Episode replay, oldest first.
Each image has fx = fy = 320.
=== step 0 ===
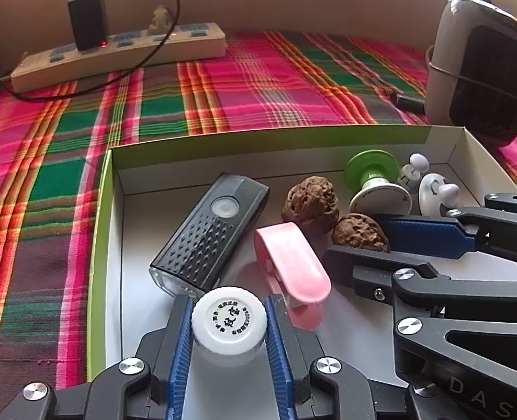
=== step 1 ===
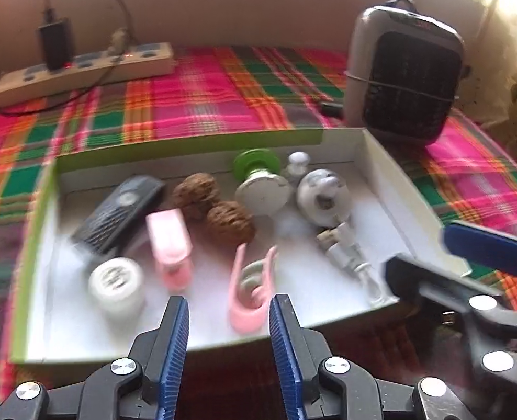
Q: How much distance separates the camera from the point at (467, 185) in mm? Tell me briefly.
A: I'd say 280 mm.
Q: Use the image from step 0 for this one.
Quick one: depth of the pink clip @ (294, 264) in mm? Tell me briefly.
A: Roughly 124 mm.
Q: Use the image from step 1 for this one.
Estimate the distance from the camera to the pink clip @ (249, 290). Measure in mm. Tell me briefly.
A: 163 mm or so.
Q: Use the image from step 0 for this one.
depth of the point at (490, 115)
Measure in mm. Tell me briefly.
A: Roughly 228 mm.
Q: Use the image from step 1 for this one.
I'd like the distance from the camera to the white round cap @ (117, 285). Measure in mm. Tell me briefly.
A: 144 mm or so.
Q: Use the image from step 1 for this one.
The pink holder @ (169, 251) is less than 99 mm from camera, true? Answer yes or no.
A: No
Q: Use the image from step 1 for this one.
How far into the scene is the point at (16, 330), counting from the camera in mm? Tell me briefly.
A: I'd say 102 mm.
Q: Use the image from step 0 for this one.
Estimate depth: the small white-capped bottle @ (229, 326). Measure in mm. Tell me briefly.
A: I'd estimate 103 mm.
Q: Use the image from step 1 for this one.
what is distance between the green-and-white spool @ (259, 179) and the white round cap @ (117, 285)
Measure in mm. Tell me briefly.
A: About 101 mm apart.
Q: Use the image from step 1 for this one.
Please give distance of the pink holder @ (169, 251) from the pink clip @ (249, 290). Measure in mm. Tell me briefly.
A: That's roughly 46 mm.
